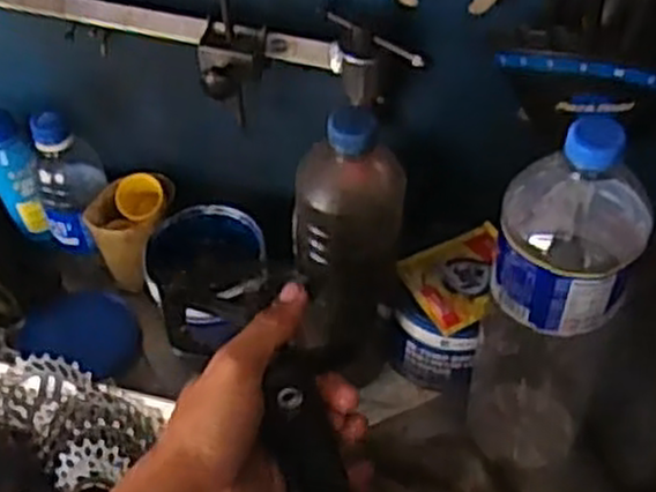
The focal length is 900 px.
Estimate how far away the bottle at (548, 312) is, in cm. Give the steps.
Edge pixels: (616, 120), (491, 460)
Real span ≈ 24.6 cm
Span in the image = √((616 − 491)² + (460 − 120)²) = 362 px
Depth = focal length × real span / span in the image = 900 × 24.6 / 362 = 61.2 cm
